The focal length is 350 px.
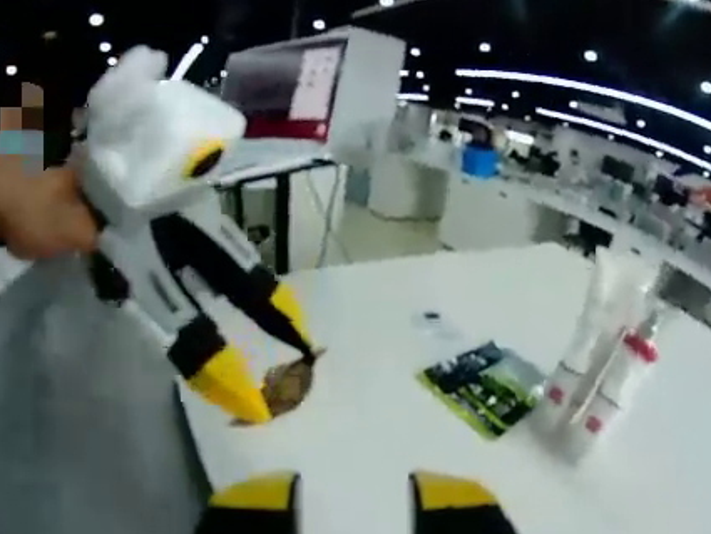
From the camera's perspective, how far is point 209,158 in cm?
15.8

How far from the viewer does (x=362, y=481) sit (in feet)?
0.764

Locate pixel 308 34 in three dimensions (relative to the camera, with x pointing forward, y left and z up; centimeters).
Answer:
(458.5, 71.1, 368.9)

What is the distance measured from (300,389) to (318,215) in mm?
2073

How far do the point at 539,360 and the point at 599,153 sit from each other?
19.464 ft

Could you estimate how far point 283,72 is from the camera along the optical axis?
24.83 inches

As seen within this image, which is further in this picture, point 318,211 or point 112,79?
point 318,211

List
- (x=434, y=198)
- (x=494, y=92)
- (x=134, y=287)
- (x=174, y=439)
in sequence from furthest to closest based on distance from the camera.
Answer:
(x=494, y=92) > (x=434, y=198) > (x=174, y=439) > (x=134, y=287)

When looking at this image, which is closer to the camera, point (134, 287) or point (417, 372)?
point (134, 287)

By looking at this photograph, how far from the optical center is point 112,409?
26.0cm

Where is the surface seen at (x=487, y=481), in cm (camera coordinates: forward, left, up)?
(23.6, -11.2, -17.4)

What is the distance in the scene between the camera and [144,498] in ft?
0.613

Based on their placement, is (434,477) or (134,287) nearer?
(434,477)

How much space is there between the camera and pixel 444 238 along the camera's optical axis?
3274 mm

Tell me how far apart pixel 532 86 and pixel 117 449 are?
21.873 feet

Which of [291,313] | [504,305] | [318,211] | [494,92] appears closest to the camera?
[291,313]

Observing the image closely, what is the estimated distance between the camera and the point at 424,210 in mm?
4110

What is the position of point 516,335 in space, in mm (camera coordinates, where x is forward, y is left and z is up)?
(464, -234, -94)

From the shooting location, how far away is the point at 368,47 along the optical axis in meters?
4.258

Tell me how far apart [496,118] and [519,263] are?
19.328 ft

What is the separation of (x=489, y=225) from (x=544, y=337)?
2571mm

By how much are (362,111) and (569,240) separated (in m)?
3.120

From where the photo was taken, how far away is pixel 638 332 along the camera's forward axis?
0.761ft
